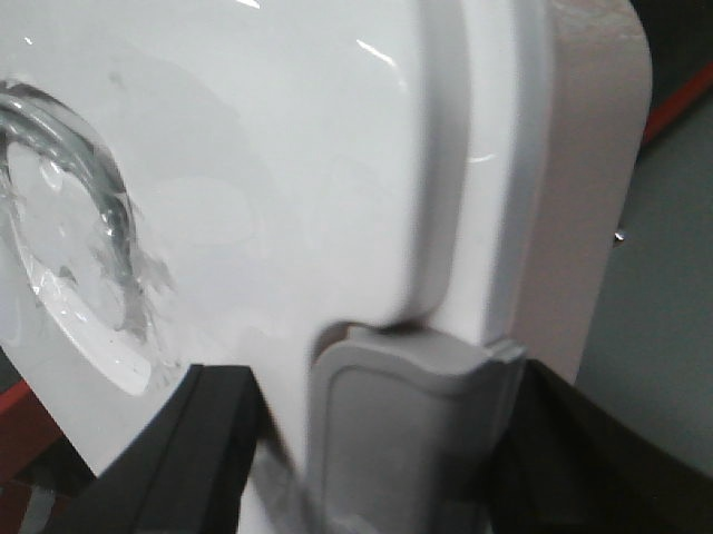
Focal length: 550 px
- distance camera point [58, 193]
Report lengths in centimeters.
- about 15.4 cm
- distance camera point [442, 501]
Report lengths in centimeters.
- about 9.1 cm
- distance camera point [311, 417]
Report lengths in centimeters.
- about 9.7 cm
